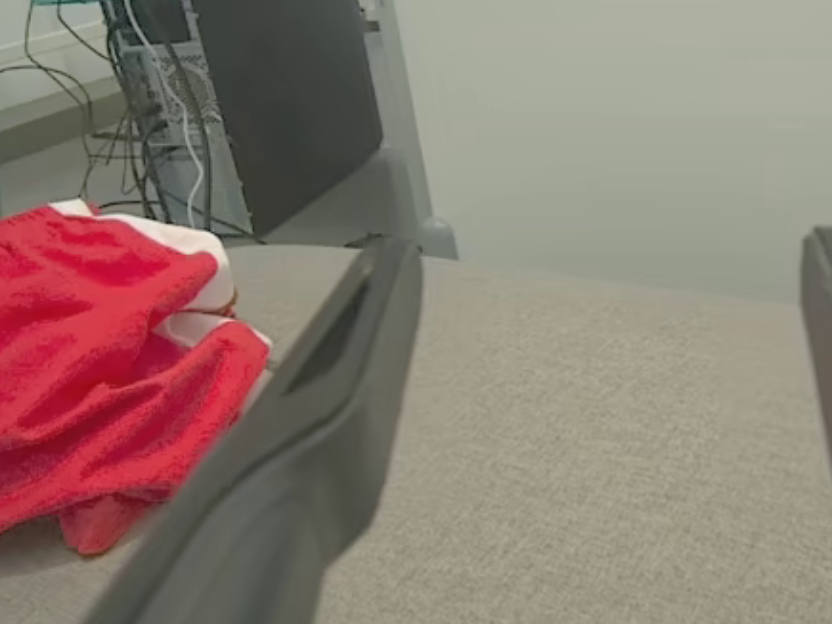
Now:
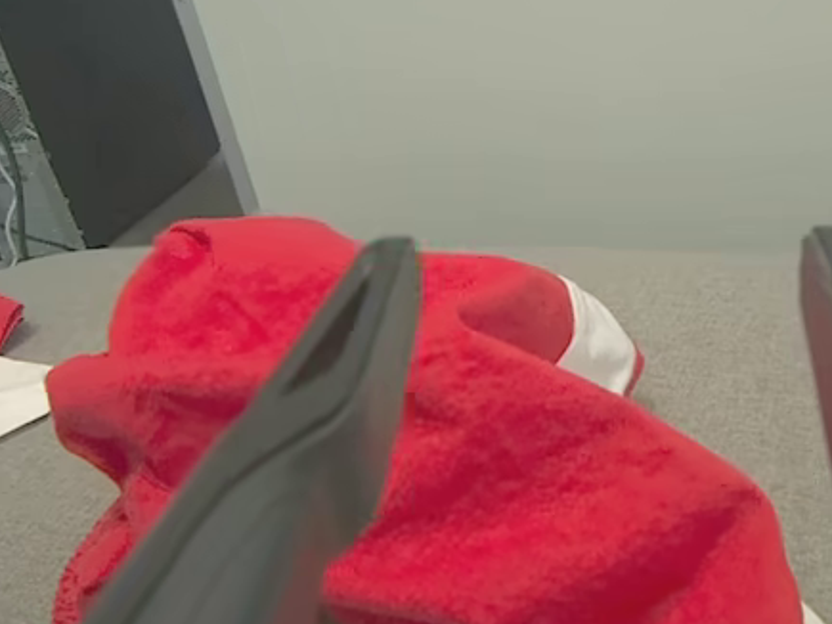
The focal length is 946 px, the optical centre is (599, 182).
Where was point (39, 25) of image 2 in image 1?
[233, 15]
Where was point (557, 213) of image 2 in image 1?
[734, 254]
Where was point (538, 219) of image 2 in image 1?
[713, 257]
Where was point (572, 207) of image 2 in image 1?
[751, 250]
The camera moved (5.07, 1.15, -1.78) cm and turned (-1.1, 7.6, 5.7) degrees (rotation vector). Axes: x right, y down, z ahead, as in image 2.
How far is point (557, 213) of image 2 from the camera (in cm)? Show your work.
Match in image 1: (734, 254)
Lens distortion: small
Without the rotation = (734, 254) rotated by (1.1, -7.6, -5.7) degrees = (613, 228)
Disparity in x = 613 − 557 = 56 px
Pixels from centre = 613 − 599 = 14 px
Depth = (focal length × move right − pixels from centre × move ahead) / disparity = (946 × 5.07 − 14 × (-1.78)) / 56 = (4796.22 − (-24.92)) / 56 = 4821.14 / 56 = 86.1 cm
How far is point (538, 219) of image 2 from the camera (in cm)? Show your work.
Match in image 1: (713, 257)
Lens distortion: small
Without the rotation = (713, 257) rotated by (1.1, -7.6, -5.7) degrees = (593, 233)
Disparity in x = 593 − 538 = 55 px
Pixels from centre = 593 − 599 = -6 px
Depth = (focal length × move right − pixels from centre × move ahead) / disparity = (946 × 5.07 − (-6) × (-1.78)) / 55 = (4796.22 − 10.68) / 55 = 4785.54 / 55 = 87.0 cm
